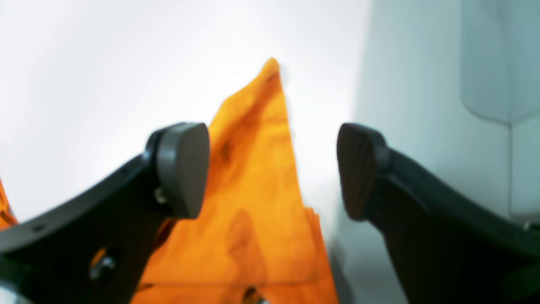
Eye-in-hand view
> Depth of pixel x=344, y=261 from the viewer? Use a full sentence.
The camera sees pixel x=344, y=261 at a depth of 0.222 m.
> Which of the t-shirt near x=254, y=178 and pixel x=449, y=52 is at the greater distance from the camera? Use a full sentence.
Depth comparison of the t-shirt near x=254, y=178 and pixel x=449, y=52: the farther is pixel x=449, y=52.
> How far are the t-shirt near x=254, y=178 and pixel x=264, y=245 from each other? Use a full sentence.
In the real scene, the t-shirt near x=254, y=178 and pixel x=264, y=245 are separated by 0.065 m, point to point.
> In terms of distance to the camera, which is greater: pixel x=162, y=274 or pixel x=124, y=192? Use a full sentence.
Seen from the camera, of pixel x=162, y=274 and pixel x=124, y=192 the further one is pixel x=162, y=274.
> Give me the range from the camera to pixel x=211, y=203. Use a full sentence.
Looking through the camera, pixel x=211, y=203 is about 0.232 m away.
